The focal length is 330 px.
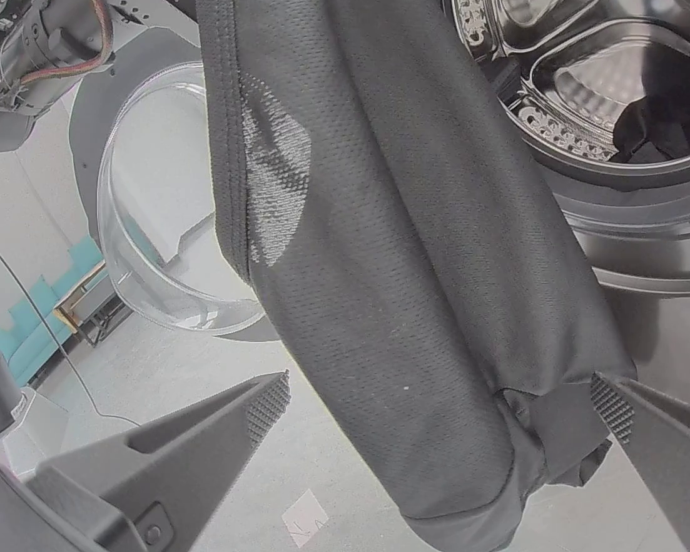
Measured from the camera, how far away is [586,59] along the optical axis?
31.7cm

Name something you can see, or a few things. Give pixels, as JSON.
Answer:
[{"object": "garment", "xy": [392, 235]}]

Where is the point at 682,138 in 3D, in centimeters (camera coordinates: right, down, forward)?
(36.5, -13.9, 20.8)

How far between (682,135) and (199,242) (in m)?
0.601

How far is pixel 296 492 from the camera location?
0.568 m

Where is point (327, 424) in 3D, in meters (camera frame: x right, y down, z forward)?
(-0.044, 0.299, 0.651)

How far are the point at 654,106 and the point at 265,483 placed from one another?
890 millimetres

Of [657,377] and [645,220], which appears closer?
[645,220]

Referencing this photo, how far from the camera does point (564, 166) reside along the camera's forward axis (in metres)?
0.262

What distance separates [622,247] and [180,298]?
51.1 centimetres

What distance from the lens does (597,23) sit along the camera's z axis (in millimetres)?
260

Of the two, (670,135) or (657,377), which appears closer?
(670,135)

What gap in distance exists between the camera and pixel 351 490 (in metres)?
0.513

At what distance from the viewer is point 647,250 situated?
194 mm

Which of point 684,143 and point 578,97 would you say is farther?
point 578,97

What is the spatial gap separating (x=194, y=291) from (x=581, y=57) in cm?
65.8

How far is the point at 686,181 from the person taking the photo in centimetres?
15.7

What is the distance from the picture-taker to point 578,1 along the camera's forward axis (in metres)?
0.258
